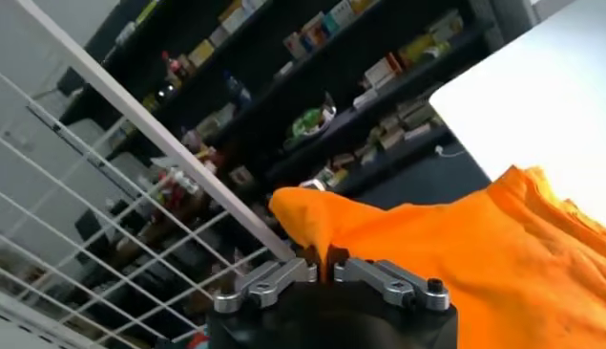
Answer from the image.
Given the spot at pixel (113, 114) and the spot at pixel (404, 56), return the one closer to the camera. spot at pixel (404, 56)
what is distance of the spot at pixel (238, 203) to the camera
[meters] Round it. 0.3
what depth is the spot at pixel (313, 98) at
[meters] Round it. 1.9
